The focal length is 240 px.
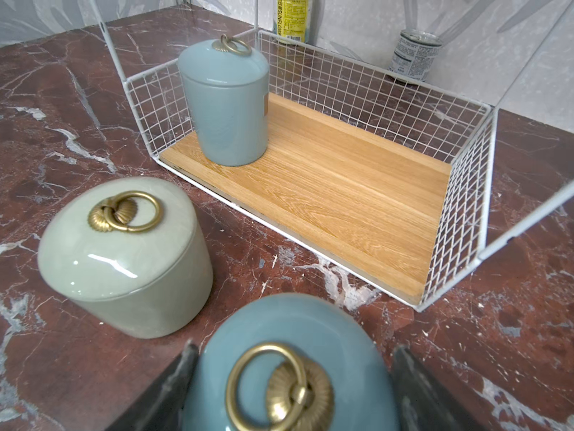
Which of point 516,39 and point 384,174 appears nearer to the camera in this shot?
point 384,174

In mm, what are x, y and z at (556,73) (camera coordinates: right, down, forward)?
(449, -219, 391)

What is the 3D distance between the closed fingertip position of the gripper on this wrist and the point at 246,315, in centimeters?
2.4

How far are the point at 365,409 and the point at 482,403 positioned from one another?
0.501 feet

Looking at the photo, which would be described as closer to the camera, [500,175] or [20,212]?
[20,212]

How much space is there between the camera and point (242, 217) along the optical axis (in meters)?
0.244

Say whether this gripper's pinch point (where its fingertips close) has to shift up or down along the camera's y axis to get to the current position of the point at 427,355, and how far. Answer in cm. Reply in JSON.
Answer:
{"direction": "down", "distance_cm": 4.6}

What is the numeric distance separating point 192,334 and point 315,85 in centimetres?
39.8

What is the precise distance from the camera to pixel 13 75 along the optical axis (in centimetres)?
36.9

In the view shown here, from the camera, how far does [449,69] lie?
1.513 feet

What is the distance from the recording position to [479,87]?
450 mm

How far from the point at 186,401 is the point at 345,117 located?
0.368m

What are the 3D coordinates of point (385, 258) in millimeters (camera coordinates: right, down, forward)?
(87, 36, 211)

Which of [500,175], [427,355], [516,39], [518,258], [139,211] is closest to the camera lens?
[139,211]

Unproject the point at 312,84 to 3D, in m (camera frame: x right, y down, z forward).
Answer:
(0.045, -0.212, 0.424)

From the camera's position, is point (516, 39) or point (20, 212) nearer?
point (20, 212)

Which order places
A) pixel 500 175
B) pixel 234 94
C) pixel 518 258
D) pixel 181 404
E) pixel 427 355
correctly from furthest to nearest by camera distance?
pixel 500 175, pixel 518 258, pixel 234 94, pixel 427 355, pixel 181 404

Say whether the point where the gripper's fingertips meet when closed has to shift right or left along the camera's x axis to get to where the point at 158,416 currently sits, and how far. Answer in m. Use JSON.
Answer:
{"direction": "left", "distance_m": 0.038}

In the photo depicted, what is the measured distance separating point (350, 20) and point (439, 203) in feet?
1.448

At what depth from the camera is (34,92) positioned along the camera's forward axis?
0.346 m

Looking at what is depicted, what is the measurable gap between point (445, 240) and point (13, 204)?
394 millimetres

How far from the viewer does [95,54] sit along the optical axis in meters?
0.429

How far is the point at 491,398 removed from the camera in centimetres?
16.3

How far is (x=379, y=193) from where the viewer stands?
259 mm

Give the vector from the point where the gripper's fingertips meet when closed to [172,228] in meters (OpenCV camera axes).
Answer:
(-0.064, -0.045, 0.036)

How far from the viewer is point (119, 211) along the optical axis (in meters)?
0.124

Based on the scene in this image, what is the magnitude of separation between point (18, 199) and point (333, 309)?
1.021 ft
